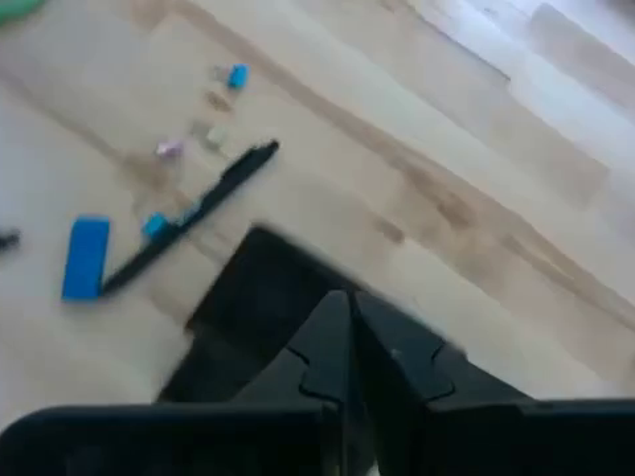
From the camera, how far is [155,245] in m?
0.262

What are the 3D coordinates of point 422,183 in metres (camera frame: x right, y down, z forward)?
(0.072, -0.037, 0.294)

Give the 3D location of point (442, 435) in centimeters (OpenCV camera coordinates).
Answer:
(1.6, 2.5, 5.5)

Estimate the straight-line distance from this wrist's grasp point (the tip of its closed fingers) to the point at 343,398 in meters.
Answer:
0.050

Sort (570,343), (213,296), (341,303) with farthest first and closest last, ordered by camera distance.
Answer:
(570,343) > (213,296) > (341,303)

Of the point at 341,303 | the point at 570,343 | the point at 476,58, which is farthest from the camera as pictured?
the point at 476,58

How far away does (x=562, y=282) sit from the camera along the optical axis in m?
0.291

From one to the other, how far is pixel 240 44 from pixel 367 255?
17.0 cm

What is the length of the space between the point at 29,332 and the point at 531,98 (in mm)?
368

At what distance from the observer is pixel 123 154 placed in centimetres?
27.6

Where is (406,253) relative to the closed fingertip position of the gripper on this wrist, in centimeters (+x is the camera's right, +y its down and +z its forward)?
(4.8, -0.8, 17.4)

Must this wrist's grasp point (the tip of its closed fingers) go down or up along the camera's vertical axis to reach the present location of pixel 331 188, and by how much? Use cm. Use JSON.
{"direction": "up", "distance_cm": 5.1}

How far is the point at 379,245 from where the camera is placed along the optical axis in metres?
0.282

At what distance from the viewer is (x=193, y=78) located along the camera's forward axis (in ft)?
0.950

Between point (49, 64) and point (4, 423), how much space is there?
0.734 ft

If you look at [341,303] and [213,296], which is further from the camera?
[213,296]

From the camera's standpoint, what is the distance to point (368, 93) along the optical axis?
301 millimetres

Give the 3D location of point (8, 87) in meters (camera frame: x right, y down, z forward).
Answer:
(-0.200, -0.097, 0.276)

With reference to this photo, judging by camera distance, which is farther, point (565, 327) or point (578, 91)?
point (578, 91)

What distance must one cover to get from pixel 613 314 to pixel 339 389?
30.5cm

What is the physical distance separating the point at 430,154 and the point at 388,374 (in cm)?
24.6

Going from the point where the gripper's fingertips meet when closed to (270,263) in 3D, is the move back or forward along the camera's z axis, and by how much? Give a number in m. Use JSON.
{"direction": "forward", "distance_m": 0.160}

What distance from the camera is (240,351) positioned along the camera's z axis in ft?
0.847

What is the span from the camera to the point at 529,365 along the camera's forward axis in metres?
0.279

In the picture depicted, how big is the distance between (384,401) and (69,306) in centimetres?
23.9

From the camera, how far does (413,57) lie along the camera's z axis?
310mm

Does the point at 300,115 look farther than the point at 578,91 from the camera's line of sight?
No
